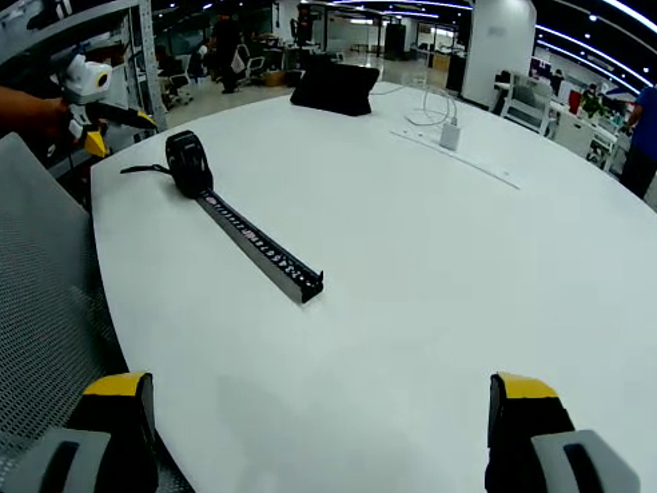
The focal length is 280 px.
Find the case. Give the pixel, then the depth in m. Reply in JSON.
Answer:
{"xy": [186, 163], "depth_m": 0.335}

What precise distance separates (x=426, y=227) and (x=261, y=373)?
0.808 ft

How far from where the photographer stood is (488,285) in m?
0.263

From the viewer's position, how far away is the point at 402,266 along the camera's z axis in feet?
0.919

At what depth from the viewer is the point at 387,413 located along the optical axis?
0.174m

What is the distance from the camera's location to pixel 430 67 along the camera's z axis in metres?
4.670

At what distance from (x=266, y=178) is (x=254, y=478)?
0.376 meters

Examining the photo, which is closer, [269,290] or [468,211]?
[269,290]

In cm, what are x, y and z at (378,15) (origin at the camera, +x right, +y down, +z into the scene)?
(118.9, -506.2, 463.4)

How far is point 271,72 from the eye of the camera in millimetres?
4020

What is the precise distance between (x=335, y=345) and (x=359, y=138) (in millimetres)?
441

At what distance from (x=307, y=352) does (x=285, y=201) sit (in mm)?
211

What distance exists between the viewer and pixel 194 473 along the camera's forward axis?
0.129 meters

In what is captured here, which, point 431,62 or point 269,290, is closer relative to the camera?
point 269,290

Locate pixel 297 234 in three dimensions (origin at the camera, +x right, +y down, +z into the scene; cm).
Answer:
(-3.5, -1.3, 31.3)

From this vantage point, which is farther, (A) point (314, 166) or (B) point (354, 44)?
(B) point (354, 44)

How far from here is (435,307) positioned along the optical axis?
0.797ft

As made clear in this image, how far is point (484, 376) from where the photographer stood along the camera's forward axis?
191 mm
